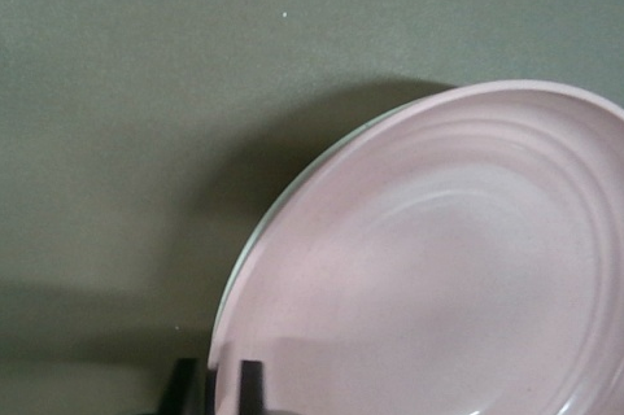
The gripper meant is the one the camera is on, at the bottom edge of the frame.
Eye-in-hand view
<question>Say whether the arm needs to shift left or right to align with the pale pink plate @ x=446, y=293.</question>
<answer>right</answer>
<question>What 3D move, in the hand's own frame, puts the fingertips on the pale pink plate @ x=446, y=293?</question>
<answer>right 7.9 cm, up 3.5 cm, forward 1.5 cm</answer>
